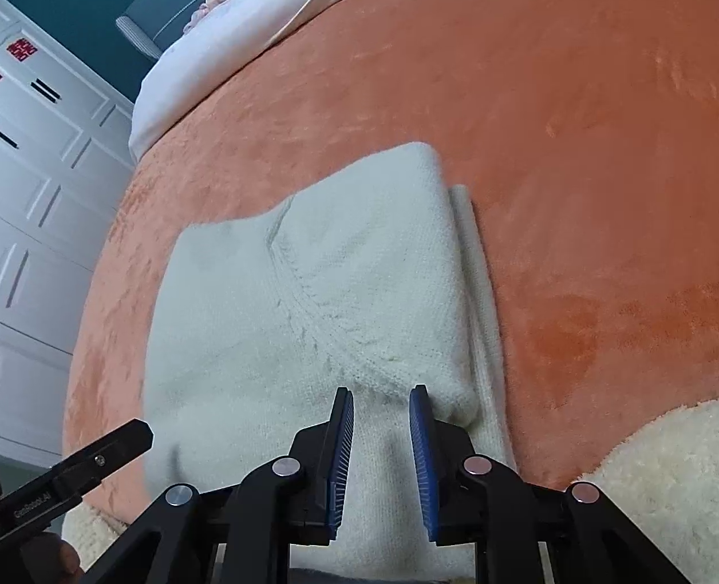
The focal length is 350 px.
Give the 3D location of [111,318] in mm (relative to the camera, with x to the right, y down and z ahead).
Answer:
(-444, 40, 517)

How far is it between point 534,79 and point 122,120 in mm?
2256

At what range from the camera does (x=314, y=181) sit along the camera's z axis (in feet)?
1.118

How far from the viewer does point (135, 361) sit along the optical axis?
40.2 cm

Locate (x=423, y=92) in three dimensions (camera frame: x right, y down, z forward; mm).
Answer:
(63, -211, 327)

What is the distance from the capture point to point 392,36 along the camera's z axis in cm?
44.8

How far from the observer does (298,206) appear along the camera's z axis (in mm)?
244

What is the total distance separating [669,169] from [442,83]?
24.0 centimetres

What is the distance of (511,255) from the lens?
20.4cm

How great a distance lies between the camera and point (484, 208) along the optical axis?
22.8 centimetres

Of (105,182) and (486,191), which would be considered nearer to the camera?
(486,191)

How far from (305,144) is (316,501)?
0.393 meters

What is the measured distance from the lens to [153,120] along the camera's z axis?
947 millimetres

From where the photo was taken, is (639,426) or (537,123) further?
(537,123)

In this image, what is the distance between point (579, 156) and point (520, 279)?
115 mm

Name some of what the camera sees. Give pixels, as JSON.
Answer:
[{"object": "garment", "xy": [294, 299]}]

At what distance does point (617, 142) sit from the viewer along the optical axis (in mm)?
198

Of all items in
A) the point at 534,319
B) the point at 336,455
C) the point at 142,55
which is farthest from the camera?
the point at 142,55
